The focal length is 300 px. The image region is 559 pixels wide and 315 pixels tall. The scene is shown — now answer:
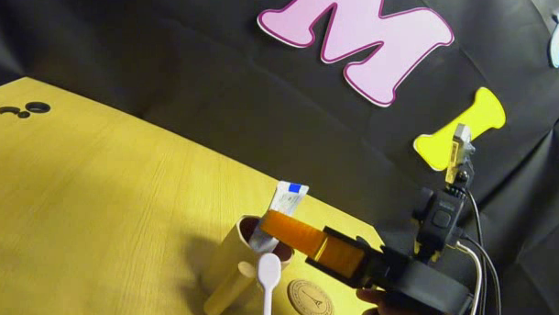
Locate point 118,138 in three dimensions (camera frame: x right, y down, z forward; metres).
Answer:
(-0.301, -0.056, 0.501)

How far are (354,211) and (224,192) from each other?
46.4cm

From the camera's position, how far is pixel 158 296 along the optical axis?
0.26 meters

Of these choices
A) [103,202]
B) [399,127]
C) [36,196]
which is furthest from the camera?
[399,127]

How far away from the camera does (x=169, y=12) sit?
1.488 feet

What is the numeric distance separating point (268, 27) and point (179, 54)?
176mm

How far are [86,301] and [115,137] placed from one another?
37.9 centimetres

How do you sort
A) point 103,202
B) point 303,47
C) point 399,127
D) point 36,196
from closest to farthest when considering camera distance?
1. point 36,196
2. point 103,202
3. point 303,47
4. point 399,127

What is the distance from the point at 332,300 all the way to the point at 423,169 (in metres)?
0.54

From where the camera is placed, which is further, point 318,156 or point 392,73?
point 318,156

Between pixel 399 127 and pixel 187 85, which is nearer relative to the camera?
pixel 187 85

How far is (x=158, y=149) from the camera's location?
54.7 cm

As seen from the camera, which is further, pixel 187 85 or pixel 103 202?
pixel 187 85

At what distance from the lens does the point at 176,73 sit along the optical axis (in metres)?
0.54

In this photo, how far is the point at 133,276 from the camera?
0.871 ft

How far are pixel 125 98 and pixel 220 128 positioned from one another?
0.22 m

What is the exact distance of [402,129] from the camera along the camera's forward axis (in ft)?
2.27

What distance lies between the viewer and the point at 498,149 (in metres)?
0.74

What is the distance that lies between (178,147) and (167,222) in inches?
10.38

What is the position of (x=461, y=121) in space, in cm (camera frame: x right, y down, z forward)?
(48.3, -13.6, 68.1)

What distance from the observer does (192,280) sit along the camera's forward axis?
31.1 centimetres

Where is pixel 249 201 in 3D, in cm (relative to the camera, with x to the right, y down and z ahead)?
(-5.9, 9.8, 57.0)

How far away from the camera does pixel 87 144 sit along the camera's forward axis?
0.43 meters
